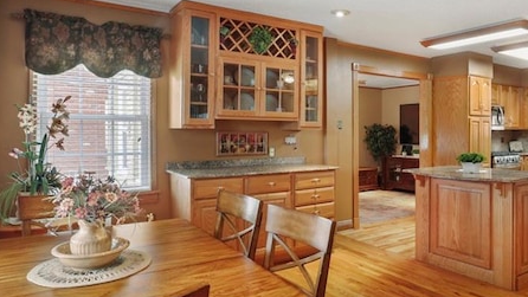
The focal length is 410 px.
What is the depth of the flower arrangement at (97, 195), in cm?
148.9
